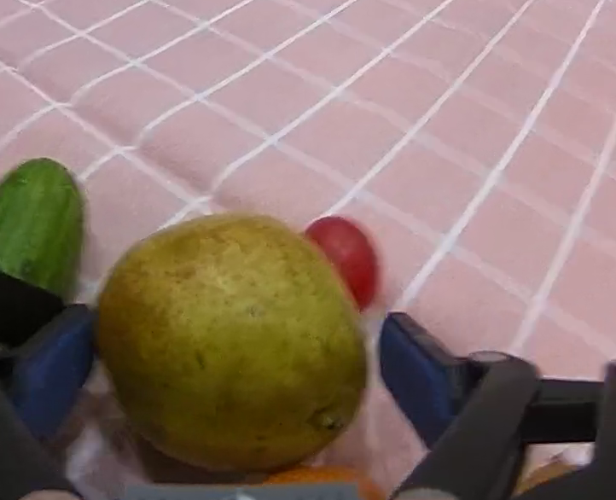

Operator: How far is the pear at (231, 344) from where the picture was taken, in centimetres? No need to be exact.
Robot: about 11 centimeters
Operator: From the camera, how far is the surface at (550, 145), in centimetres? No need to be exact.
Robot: about 27 centimeters
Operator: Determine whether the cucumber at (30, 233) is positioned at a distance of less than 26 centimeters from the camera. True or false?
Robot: true
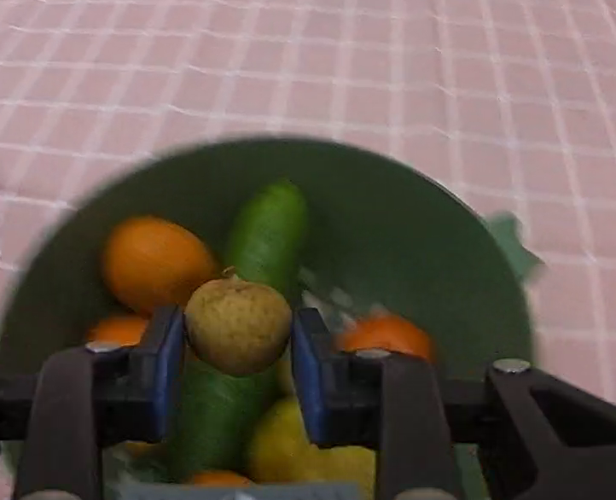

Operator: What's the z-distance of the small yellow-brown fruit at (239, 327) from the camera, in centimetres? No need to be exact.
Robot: about 14 centimeters
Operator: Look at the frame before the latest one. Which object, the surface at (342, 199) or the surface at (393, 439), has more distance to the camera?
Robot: the surface at (342, 199)
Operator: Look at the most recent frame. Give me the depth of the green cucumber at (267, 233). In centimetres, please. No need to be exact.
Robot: about 26 centimeters
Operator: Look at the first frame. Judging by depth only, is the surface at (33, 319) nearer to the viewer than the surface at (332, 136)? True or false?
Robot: true
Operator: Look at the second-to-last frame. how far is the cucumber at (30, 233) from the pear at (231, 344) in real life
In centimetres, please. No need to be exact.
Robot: about 8 centimeters
